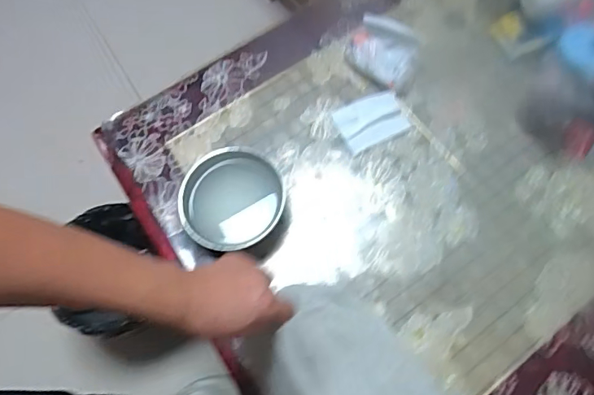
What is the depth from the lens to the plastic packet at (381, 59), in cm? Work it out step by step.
Opposite edges: (350, 38), (414, 73)
Actual span across the view ≈ 13.1 cm
Span in the image = √((414 - 350)² + (73 - 38)²) = 73 px
Focal length ≈ 480 px
Distance from the camera = focal length × actual span / span in the image = 480 × 13.1 / 73 = 86.1 cm
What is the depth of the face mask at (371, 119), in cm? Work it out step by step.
Opposite edges: (339, 133), (401, 105)
Actual span across the view ≈ 11.8 cm
Span in the image = √((401 - 339)² + (133 - 105)²) = 68 px
Distance from the camera = focal length × actual span / span in the image = 480 × 11.8 / 68 = 83.3 cm
